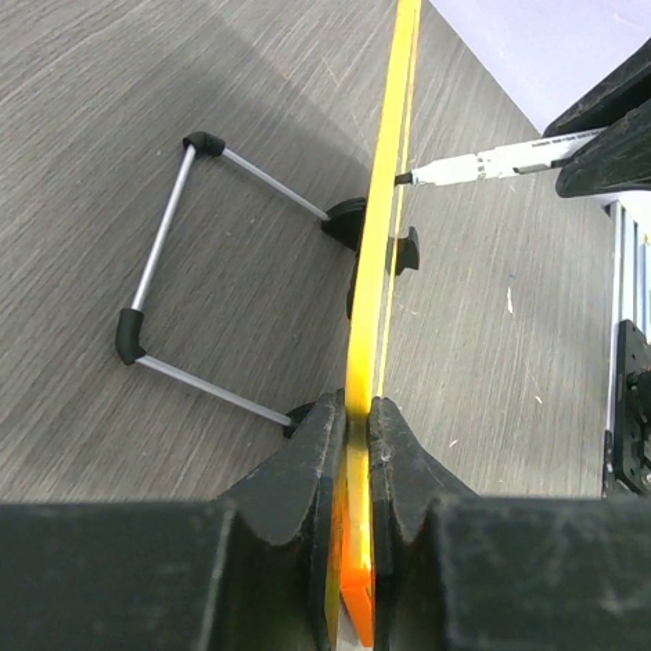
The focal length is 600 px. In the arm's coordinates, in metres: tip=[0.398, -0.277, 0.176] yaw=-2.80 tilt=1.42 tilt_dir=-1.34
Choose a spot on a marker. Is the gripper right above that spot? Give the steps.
Marker: at (538, 155)
Where the gripper would land: (135, 518)
Error right in the picture ≈ 0.045 m
Error up in the picture ≈ 0.088 m
Picture right, in the arm's axes = (cos(yaw), sin(yaw)) = (cos(-2.80), sin(-2.80)) = (-0.942, -0.335)
Picture up, in the arm's axes = (-sin(yaw), cos(yaw)) = (0.335, -0.942)
Move = error right · picture right + error up · picture up = 0.045 · (-0.942, -0.335) + 0.088 · (0.335, -0.942) = (-0.013, -0.098) m
Goal = tip + move = (0.398, -0.277) + (-0.013, -0.098) = (0.385, -0.375) m
Length of the move = √((-0.013)² + (-0.098)²) = 0.099 m
Lined up (within 0.02 m)? 0.099 ≥ 0.02, so no
